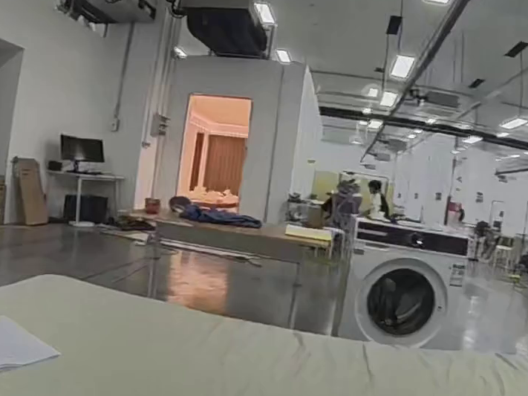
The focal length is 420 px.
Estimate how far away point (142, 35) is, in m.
6.458
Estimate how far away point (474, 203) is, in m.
7.624
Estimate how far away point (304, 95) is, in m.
6.990
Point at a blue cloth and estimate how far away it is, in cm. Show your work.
Location: (190, 213)
Opposite edges: (182, 209), (260, 225)
Apparent size = √((260 − 182)² + (225 − 209)²) = 80 px
Physical size ≈ 38.7 cm
Depth = focal length × physical size / apparent size = 420 × 38.7 / 80 = 203.2 cm
